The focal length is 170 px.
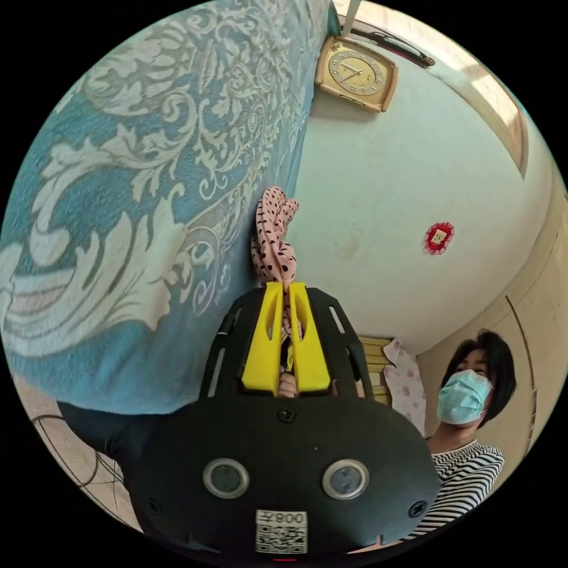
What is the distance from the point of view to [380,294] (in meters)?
1.825

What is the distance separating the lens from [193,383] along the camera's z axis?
18.5 centimetres

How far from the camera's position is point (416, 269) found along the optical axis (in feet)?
4.839

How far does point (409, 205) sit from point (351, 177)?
0.556 metres

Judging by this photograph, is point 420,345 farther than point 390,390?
Yes

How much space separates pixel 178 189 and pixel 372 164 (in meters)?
1.310

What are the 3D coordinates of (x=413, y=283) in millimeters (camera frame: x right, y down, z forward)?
(1505, -75, 1614)

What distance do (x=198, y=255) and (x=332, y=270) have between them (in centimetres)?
161.4

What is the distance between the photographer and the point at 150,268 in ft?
0.300

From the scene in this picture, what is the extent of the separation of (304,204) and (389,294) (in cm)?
146.6

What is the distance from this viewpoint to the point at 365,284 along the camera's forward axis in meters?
1.745

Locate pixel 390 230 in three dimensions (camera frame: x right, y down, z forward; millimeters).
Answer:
(913, -516, 1235)

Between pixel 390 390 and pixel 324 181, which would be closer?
pixel 324 181

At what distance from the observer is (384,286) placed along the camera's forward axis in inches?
67.95

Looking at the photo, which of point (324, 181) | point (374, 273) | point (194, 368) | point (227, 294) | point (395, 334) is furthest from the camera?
point (395, 334)

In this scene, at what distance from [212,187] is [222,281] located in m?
0.152

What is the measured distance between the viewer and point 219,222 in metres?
0.195

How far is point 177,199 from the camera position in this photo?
0.335 feet

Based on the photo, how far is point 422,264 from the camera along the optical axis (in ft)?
4.650

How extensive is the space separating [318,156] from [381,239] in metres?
0.893

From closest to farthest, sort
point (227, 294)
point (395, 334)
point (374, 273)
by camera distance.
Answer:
point (227, 294), point (374, 273), point (395, 334)

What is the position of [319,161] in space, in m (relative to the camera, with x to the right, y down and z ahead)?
(0.233, -0.881, 0.930)

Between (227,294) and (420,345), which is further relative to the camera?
(420,345)
